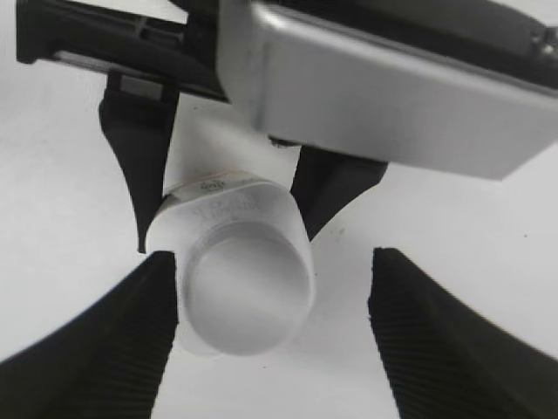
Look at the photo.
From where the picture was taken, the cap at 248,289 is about 12.9 centimetres away.
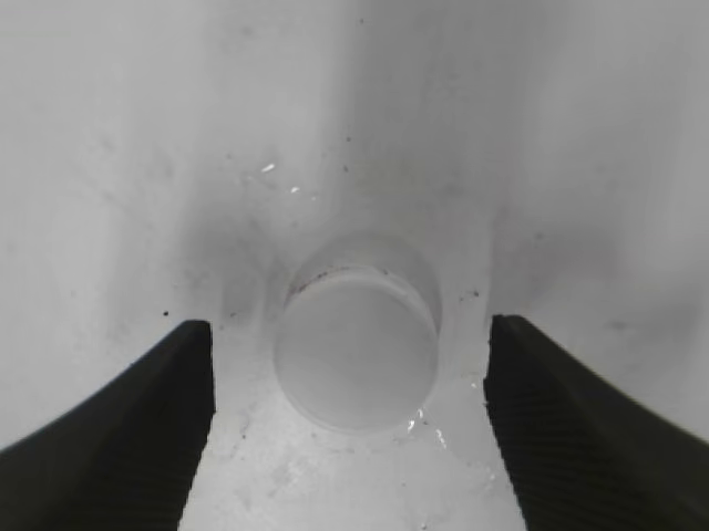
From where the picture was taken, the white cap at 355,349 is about 13.6 centimetres away.
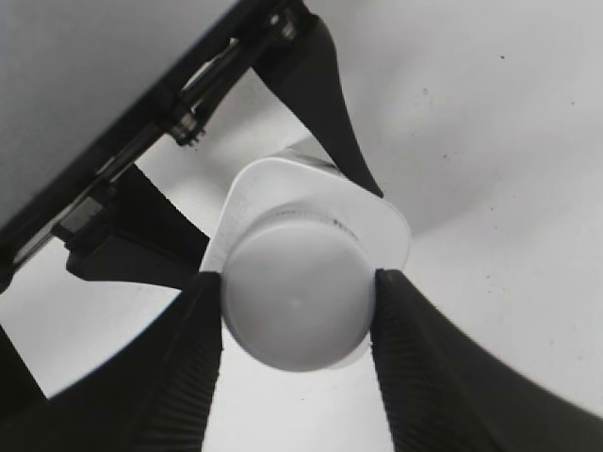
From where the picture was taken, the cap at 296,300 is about 11.5 centimetres away.
